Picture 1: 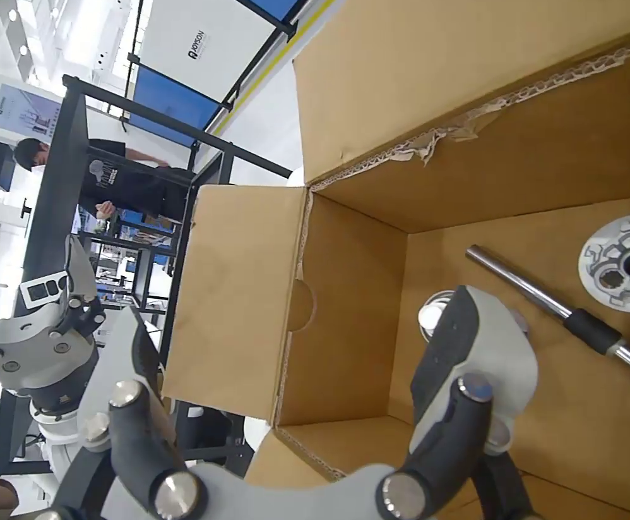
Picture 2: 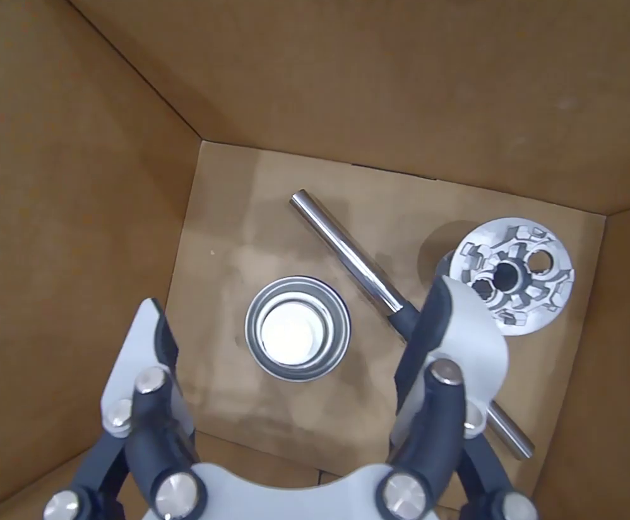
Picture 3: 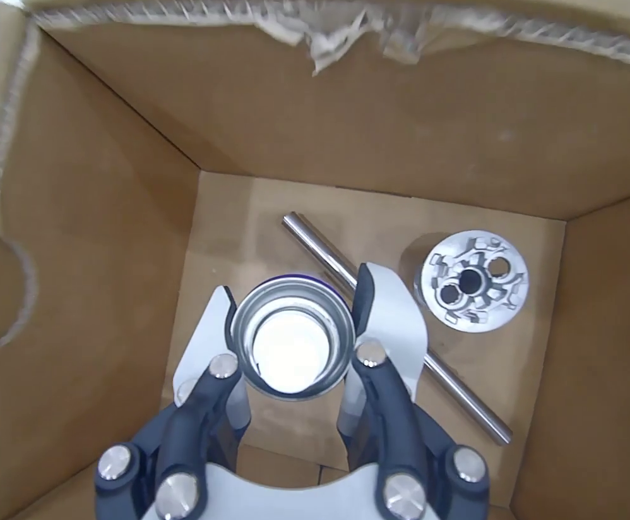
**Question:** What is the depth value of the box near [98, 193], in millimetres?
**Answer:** 158 mm

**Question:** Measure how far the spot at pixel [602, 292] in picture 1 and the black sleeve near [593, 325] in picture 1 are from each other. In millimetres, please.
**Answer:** 42 mm

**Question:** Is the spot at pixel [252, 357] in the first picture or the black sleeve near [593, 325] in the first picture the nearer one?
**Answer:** the black sleeve near [593, 325] in the first picture

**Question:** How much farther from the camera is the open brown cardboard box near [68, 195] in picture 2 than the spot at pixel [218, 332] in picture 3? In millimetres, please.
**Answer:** 38 mm

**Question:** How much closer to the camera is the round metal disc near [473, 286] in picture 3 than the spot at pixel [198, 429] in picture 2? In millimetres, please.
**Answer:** 43 mm

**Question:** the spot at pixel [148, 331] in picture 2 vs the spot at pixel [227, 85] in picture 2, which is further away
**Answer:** the spot at pixel [227, 85] in picture 2

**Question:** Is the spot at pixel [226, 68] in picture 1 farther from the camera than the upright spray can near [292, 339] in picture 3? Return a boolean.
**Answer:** true

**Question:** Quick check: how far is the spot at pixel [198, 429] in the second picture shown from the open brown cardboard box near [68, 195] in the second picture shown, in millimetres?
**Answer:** 179 mm

